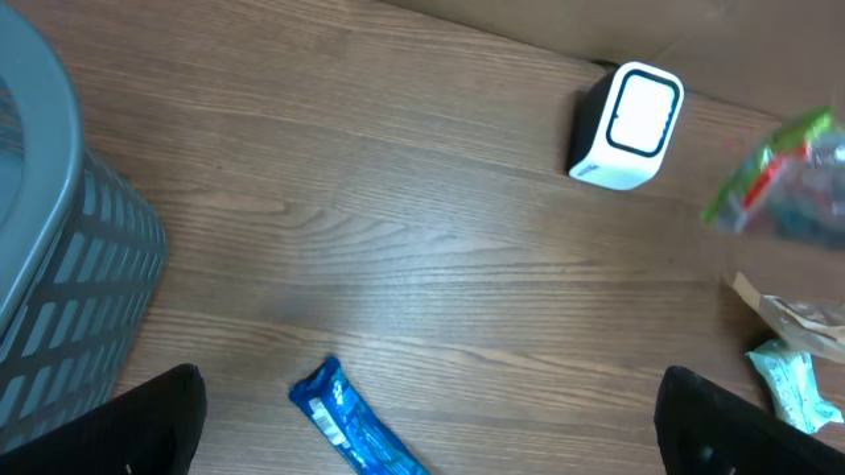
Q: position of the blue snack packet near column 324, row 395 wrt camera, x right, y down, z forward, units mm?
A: (-99, 153, 418)
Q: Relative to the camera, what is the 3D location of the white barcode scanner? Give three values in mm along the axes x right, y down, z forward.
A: (219, -141, 458)
